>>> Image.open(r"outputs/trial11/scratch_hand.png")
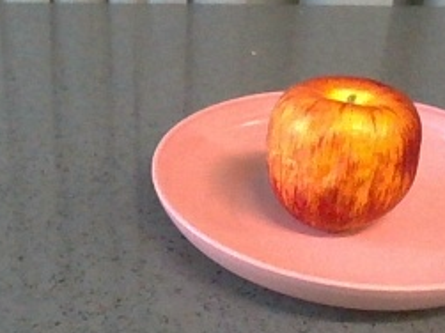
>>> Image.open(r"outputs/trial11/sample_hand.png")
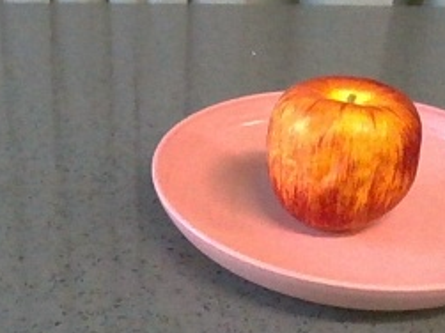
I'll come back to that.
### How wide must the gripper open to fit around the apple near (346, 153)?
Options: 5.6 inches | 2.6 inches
2.6 inches

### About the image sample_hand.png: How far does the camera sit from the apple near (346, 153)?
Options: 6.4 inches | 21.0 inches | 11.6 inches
11.6 inches

